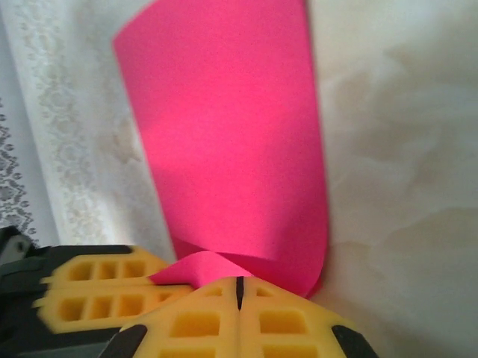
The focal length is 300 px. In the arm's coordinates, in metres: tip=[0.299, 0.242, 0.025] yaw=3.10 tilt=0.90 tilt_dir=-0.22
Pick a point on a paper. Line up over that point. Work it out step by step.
Paper: pixel (218, 72)
Spot straight below the gripper: (270, 277)
Gap right in the picture: about -0.023 m
Gap up in the picture: about 0.067 m
Picture right, in the arm's axes = (cos(yaw), sin(yaw)) = (cos(3.10), sin(3.10)) = (-0.999, 0.042)
Picture up, in the arm's axes = (-sin(yaw), cos(yaw)) = (-0.042, -0.999)
Move = gap right * picture right + gap up * picture up = -0.023 * (-0.999, 0.042) + 0.067 * (-0.042, -0.999) = (0.020, -0.068) m
Target = tip + move = (0.299, 0.242) + (0.020, -0.068) = (0.319, 0.174) m
Length of the move = sqrt(0.020^2 + (-0.068)^2) = 0.071 m
Lined up to begin with (within 0.02 m)? 0.071 >= 0.02, so no
